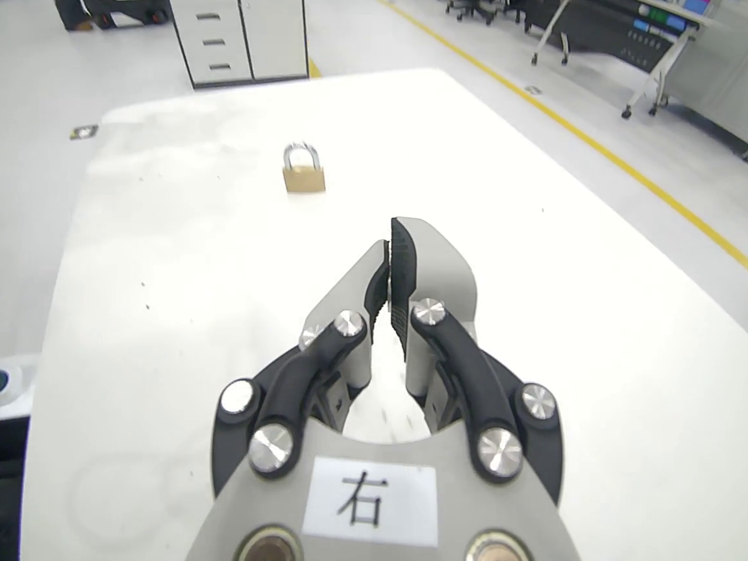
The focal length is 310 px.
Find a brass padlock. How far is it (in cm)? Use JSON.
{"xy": [300, 178], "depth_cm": 35.0}
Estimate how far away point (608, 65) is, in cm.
302.3
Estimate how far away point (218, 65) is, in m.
1.975
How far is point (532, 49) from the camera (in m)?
3.233
